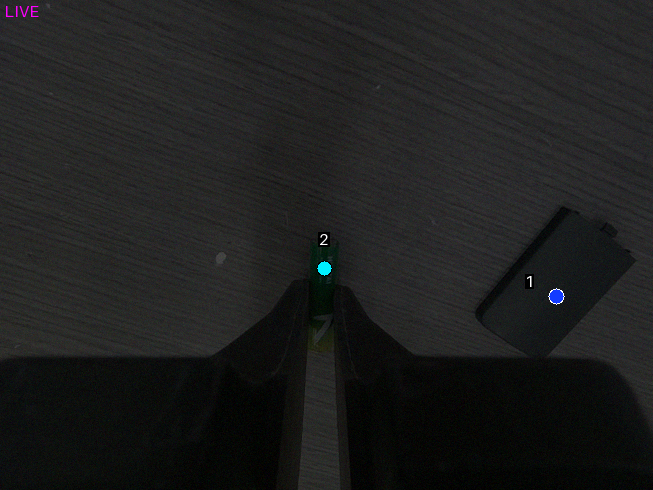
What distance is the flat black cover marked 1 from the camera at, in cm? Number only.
15.8
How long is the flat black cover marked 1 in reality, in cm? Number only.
5.9
